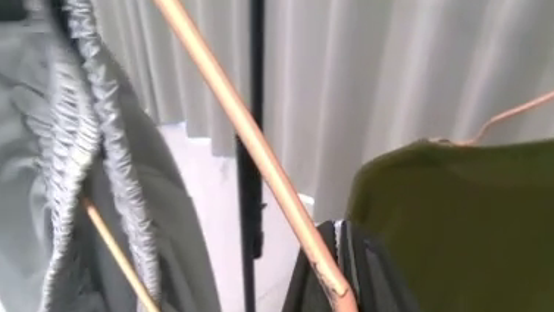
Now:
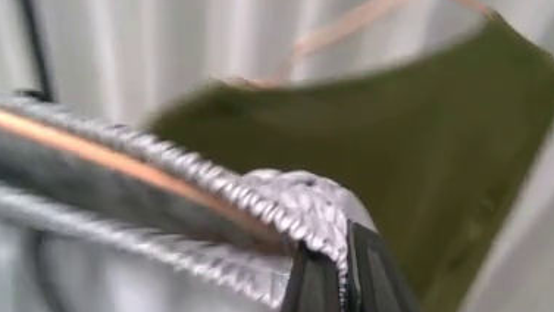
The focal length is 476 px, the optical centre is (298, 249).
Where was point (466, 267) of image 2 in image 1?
out of view
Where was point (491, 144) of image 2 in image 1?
out of view
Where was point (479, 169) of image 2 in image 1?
out of view
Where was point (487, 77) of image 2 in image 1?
out of view
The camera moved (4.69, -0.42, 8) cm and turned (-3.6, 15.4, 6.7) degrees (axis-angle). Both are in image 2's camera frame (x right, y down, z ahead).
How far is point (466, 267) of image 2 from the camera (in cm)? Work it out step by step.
Same point in image 1: out of view, so can't triangulate
Depth ≈ 64.0 cm
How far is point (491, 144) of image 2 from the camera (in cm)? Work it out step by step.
Same point in image 1: out of view, so can't triangulate
Depth ≈ 48.6 cm
